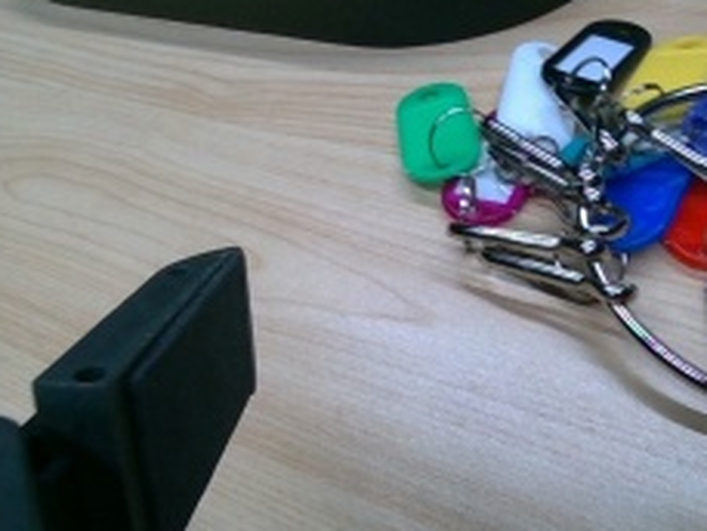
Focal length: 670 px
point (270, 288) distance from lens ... 17.1 cm
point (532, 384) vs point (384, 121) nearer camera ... point (532, 384)
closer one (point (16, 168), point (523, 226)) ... point (523, 226)
